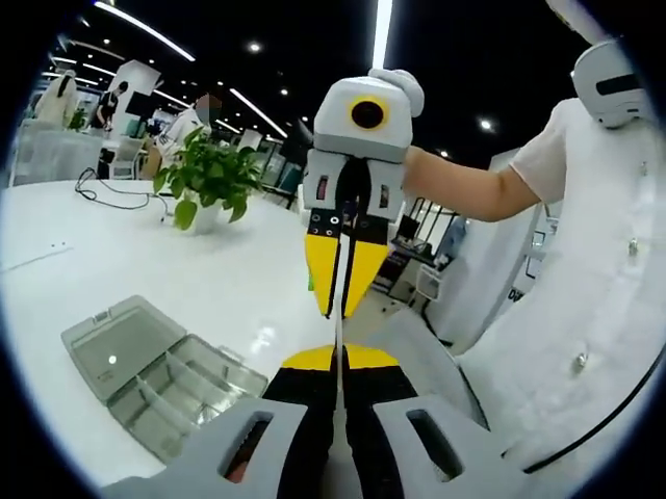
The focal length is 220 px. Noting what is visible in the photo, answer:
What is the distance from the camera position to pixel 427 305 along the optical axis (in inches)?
111.62

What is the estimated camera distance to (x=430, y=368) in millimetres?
220

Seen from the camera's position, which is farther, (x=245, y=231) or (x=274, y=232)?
(x=274, y=232)

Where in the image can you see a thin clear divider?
(338, 333)

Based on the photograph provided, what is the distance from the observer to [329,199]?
14.9 cm

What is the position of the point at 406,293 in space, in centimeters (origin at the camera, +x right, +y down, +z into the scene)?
(100.3, 67.5, 307.2)

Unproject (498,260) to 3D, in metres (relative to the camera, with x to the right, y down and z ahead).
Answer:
(1.633, 0.128, 1.792)

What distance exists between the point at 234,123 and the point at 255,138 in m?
0.79

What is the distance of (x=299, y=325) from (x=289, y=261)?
347 millimetres

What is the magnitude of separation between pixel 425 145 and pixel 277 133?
3543 millimetres

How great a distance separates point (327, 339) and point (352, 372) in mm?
358

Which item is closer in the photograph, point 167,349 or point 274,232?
point 167,349

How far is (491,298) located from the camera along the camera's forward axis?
1.70 meters

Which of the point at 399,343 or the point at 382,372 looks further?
the point at 399,343

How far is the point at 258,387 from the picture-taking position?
0.20 meters

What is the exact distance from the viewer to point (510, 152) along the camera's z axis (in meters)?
2.29

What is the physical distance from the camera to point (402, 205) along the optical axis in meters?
0.15

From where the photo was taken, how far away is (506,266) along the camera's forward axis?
65.33 inches
